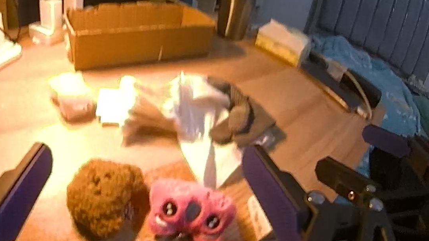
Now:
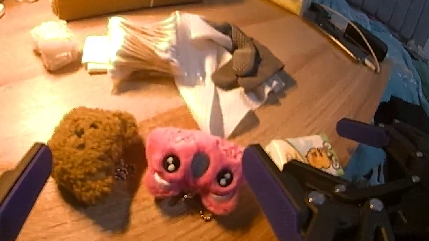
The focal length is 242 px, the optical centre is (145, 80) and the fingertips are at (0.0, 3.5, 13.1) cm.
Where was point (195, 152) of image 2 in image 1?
[189, 201]
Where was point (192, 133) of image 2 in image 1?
[188, 185]
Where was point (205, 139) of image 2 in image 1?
[198, 190]
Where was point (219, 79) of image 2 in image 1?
[215, 135]
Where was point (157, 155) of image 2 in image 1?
[158, 202]
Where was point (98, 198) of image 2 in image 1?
[110, 234]
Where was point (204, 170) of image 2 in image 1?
[196, 215]
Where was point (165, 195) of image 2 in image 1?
[163, 234]
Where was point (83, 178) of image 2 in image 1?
[99, 217]
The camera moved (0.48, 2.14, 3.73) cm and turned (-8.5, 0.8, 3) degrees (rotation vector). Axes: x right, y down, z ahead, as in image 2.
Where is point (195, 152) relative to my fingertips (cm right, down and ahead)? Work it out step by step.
In image 1: (189, 201)
Lens distortion: too large to triangulate
Depth: about 14.9 cm
Right of the camera: about 3.2 cm
Down from the camera: about 4.6 cm
Offset = (right, down, depth) - fingertips = (3.2, 4.6, 14.9) - (0.0, 3.5, 13.1) = (3.2, 1.1, 1.8) cm
If I closed now, would that point be between the fingertips? maybe
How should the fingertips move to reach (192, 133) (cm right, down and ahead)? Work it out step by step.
In image 1: (188, 185)
Lens distortion: too large to triangulate
Depth: about 16.4 cm
Right of the camera: about 3.3 cm
Down from the camera: about 3.7 cm
Offset = (right, down, depth) - fingertips = (3.3, 3.7, 16.4) - (0.0, 3.5, 13.1) = (3.3, 0.2, 3.3) cm
If I closed now, would that point be between the fingertips? no
